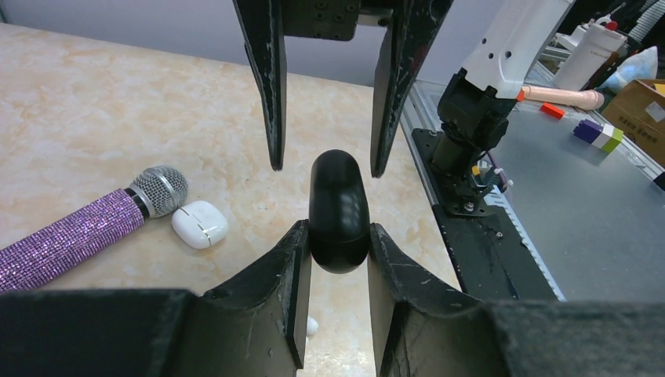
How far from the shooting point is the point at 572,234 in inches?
19.17

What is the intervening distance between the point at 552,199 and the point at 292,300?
0.59 meters

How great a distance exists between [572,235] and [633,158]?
1.321 feet

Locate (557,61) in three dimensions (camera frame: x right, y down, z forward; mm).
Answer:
(753, -434, 1148)

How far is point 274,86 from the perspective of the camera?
147mm

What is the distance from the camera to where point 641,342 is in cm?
3.3

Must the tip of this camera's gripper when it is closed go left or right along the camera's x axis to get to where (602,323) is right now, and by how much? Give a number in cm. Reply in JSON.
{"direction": "right", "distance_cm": 2.7}

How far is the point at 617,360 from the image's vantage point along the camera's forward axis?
0.103 ft

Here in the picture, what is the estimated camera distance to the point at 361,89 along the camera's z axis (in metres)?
0.68

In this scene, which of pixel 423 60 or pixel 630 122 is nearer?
pixel 423 60

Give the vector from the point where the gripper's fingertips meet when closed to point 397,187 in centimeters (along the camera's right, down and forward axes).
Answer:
(8.4, -2.1, 33.2)

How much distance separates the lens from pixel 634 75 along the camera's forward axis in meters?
2.69

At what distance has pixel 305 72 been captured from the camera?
713 millimetres

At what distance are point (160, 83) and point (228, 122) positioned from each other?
0.14 metres

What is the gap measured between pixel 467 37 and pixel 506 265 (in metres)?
0.51

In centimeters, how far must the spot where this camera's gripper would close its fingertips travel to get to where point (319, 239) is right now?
2.4

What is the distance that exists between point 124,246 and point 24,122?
0.24 m

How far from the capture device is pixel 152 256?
323mm

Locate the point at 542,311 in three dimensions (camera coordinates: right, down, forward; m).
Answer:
(0.021, 0.013, 0.034)

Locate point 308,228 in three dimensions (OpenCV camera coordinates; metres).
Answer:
(-0.012, 0.016, 0.137)

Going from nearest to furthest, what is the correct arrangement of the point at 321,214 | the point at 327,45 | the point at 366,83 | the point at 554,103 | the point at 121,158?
the point at 321,214
the point at 121,158
the point at 327,45
the point at 366,83
the point at 554,103

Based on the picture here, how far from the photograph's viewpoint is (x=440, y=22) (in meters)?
0.14

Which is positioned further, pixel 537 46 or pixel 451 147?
pixel 451 147

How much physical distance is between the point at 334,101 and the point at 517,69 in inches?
12.39

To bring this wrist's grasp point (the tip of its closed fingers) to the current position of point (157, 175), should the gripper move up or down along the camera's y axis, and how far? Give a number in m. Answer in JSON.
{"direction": "up", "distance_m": 0.032}

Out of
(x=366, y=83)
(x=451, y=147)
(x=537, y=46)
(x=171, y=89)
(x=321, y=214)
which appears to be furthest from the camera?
(x=366, y=83)

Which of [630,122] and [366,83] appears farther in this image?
[630,122]
